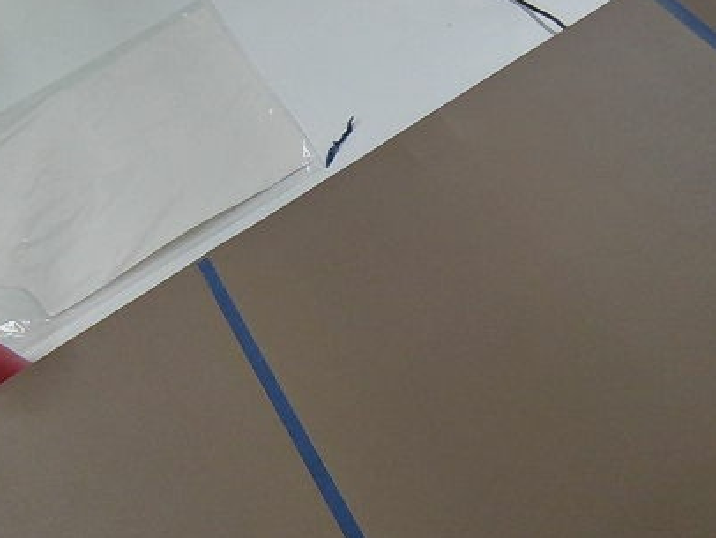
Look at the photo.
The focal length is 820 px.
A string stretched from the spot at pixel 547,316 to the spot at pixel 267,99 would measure 42cm.
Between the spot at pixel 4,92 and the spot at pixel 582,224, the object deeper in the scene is the spot at pixel 4,92.
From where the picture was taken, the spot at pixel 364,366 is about 54cm away.
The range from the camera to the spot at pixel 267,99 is 83cm.
